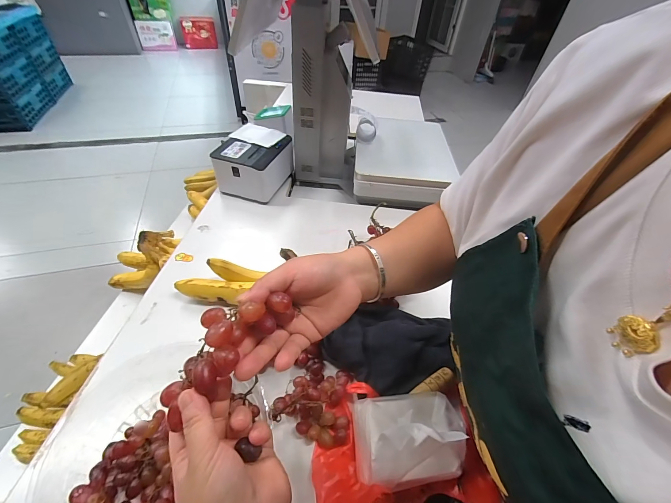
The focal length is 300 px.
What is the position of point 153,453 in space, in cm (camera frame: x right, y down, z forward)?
(-20.6, 22.9, 34.3)

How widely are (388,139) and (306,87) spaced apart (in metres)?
0.268

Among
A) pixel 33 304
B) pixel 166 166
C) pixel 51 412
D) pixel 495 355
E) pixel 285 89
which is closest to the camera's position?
pixel 495 355

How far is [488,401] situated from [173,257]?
0.612 m

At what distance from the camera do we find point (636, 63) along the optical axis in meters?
0.173

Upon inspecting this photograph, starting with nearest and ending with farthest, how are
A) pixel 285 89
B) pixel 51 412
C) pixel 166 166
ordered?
pixel 51 412, pixel 285 89, pixel 166 166

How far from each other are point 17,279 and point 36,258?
0.423 ft

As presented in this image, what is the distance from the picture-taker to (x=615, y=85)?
180 mm

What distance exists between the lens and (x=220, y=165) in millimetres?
713

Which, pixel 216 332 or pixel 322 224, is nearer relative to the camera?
pixel 216 332

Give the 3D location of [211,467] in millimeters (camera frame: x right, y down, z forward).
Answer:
(-84, 146, 204)

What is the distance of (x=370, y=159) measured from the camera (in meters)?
0.795

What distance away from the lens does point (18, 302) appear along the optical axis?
1425 mm

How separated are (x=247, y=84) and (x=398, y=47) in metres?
1.434

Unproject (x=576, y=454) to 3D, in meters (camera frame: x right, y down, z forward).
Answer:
(0.131, 0.110, 0.165)

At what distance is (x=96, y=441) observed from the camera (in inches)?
15.18

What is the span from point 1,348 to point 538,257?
6.551ft

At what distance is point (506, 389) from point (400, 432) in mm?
192

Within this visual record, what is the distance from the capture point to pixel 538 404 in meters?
0.189

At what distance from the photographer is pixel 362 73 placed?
229.1 centimetres

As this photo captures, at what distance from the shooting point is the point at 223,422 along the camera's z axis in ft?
0.881

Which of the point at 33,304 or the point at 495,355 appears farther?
the point at 33,304

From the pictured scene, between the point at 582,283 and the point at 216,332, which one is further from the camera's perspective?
the point at 216,332
